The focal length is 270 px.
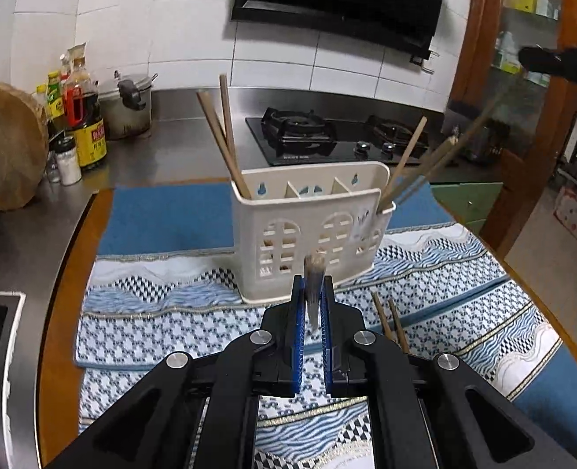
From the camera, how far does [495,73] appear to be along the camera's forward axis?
2.989 ft

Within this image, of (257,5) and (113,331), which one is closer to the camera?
(113,331)

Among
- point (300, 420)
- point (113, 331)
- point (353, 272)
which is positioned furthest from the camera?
point (353, 272)

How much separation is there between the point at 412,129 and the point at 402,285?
2.949 ft

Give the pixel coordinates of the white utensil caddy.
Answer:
[311, 234]

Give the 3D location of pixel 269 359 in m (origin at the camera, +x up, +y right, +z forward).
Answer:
(-0.037, -0.006, 0.075)

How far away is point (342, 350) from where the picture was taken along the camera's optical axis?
0.076 m

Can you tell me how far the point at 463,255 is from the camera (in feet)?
1.384

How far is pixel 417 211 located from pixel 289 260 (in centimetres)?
35.0

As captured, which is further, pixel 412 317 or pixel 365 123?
pixel 365 123

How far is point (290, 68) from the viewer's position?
0.932 metres

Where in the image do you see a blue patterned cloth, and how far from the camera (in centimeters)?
(157, 314), 28.6 centimeters

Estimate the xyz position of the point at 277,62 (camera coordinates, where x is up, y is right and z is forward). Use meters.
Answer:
(0.664, -0.057, 0.902)

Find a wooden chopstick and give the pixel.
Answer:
(313, 272)

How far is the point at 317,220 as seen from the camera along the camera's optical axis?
26.4cm

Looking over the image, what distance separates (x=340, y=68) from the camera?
3.208 ft

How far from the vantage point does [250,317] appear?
0.302 metres

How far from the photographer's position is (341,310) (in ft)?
0.318

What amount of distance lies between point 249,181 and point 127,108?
665 millimetres

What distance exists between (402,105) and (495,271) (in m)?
1.049
